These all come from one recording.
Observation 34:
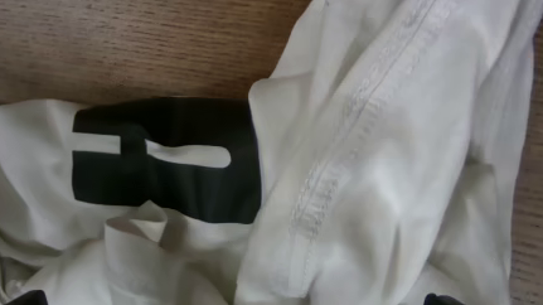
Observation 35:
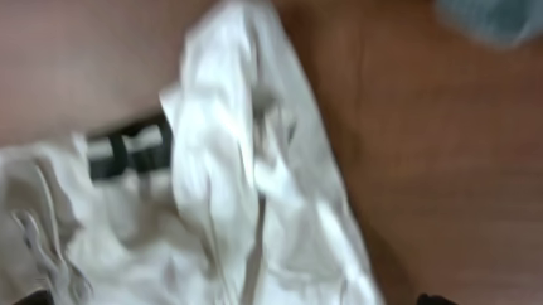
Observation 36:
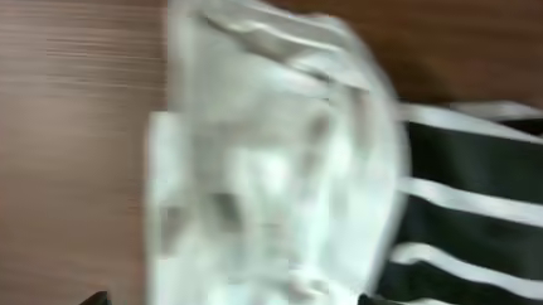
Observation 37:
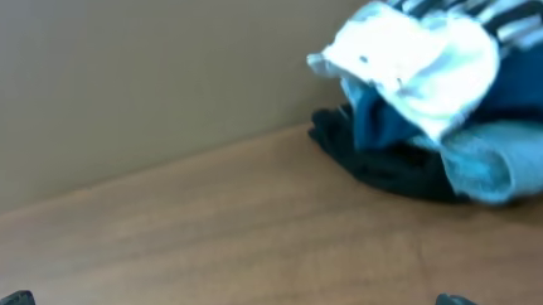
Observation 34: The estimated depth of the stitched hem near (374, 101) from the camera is 0.12 metres.
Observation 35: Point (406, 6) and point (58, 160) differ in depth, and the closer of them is point (406, 6).
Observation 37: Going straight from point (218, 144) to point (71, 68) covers 0.24 metres.
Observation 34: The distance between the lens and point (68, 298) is 0.17 metres.
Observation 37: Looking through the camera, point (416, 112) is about 0.36 metres away.
